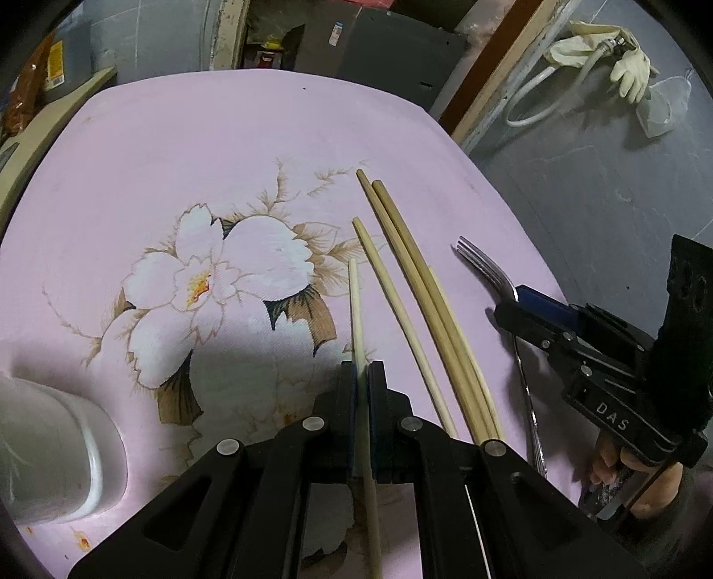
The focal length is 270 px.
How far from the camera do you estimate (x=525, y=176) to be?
2.191 feet

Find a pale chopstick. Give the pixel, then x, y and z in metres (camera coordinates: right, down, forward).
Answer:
(357, 312), at (0.000, 0.006, 0.139)

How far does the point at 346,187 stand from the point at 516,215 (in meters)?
0.790

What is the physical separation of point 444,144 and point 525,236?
138 millimetres

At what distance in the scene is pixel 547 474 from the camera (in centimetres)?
12.6

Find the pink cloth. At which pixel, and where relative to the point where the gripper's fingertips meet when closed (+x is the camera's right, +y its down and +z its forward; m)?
[223, 147], offset (-0.094, -0.142, 0.023)

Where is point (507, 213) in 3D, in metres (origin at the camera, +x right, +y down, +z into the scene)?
(0.152, -0.089, 0.237)

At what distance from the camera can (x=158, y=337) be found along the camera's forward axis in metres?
0.097

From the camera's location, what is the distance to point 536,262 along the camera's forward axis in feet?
0.705

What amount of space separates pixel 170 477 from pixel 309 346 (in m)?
0.088

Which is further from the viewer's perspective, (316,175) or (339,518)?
(316,175)

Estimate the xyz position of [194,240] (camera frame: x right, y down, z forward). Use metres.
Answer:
(-0.084, -0.031, 0.121)

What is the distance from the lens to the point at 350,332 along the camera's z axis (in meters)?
0.133

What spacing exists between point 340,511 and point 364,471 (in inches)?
0.84

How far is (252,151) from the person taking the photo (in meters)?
0.160

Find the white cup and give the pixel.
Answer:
(54, 450)

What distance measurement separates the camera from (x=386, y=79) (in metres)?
0.772

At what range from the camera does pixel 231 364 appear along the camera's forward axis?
10.4 centimetres

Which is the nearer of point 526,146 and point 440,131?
point 440,131

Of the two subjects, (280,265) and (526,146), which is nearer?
(280,265)
